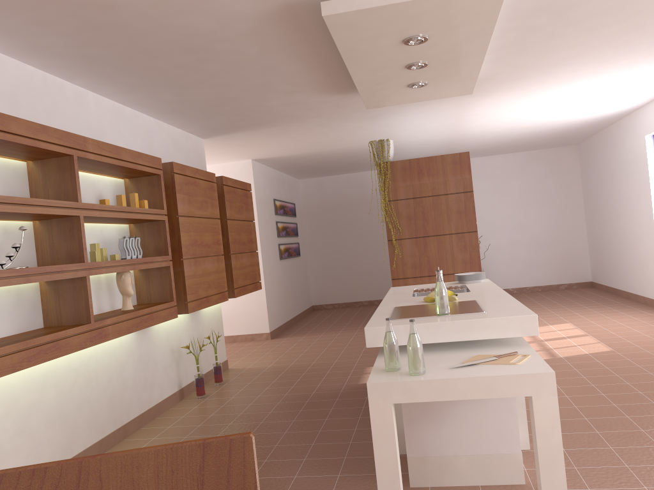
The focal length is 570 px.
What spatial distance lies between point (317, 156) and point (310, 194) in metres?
2.60

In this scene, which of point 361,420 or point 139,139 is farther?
point 139,139

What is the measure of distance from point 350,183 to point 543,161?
344 cm

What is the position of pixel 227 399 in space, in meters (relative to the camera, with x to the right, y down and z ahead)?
(-0.84, 1.32, 4.82)

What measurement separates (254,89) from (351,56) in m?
1.20

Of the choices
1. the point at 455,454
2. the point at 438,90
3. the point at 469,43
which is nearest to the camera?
the point at 455,454

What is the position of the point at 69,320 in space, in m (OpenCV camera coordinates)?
(-1.45, 0.43, 3.19)

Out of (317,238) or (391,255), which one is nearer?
(391,255)

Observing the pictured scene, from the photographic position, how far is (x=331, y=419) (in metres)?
3.98

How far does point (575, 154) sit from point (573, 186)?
1.87ft

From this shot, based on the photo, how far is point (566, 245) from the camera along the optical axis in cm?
995

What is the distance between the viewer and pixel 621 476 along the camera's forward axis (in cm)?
265

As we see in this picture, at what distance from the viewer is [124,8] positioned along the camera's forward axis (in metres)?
2.81

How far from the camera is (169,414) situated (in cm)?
455

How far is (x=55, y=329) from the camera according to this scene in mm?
3030

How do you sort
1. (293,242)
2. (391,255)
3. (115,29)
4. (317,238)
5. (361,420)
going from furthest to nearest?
(317,238) → (293,242) → (391,255) → (361,420) → (115,29)

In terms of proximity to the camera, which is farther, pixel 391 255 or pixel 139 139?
pixel 391 255

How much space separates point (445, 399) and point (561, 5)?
250cm

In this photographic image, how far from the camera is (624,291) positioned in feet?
26.9

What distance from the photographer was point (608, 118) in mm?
7541

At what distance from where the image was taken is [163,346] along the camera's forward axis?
187 inches

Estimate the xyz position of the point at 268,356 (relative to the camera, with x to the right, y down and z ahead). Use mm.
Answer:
(-680, 1297, 6593)

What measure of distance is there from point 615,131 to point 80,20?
289 inches
